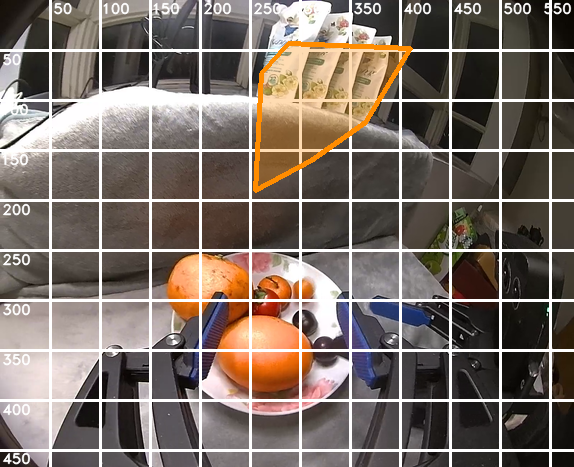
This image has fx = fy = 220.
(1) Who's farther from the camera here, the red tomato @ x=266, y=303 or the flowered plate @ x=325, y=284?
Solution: flowered plate
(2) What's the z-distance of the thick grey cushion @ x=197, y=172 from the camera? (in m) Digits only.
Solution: 0.167
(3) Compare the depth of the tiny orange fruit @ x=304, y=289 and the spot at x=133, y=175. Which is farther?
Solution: tiny orange fruit @ x=304, y=289
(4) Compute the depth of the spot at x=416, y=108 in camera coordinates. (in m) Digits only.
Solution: 1.213
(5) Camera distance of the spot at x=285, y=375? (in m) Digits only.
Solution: 0.139
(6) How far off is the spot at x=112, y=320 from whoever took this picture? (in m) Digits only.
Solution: 0.173
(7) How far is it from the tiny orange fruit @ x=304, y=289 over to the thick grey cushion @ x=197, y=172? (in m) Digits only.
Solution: 0.158
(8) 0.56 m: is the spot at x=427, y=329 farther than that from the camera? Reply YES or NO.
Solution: NO
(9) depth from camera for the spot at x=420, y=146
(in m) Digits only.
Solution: 0.313
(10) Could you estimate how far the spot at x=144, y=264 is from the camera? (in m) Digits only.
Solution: 0.201
